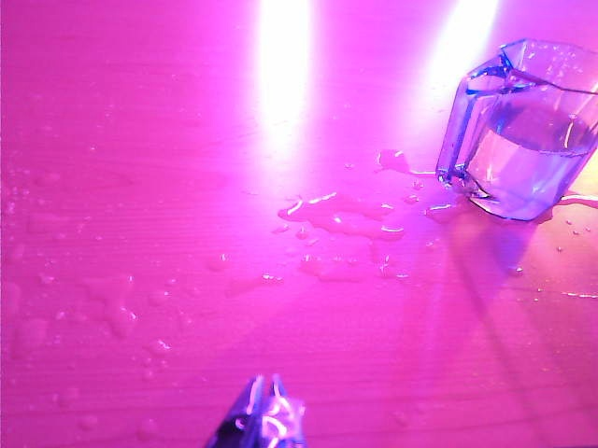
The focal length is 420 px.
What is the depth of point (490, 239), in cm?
29.4
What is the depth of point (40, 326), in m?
0.222
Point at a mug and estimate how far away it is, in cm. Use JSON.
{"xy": [523, 131], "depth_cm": 26.0}
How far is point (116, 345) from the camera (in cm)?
21.7
